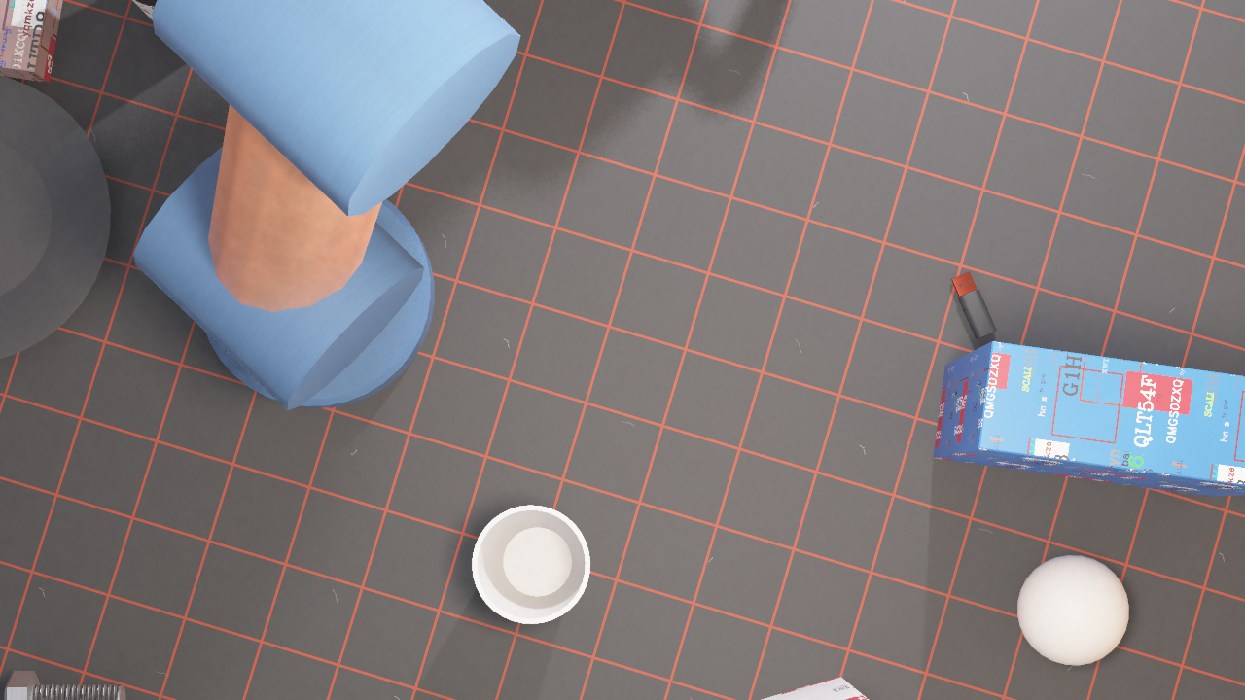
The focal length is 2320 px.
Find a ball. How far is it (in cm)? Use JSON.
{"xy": [1073, 610], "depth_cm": 137.5}
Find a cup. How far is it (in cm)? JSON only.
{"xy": [531, 564], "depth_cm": 144.2}
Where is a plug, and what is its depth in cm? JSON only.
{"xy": [974, 305], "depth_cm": 144.5}
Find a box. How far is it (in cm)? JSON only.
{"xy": [1094, 419], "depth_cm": 125.0}
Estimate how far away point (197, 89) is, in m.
1.470
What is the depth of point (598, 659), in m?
1.441
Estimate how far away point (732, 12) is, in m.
1.470
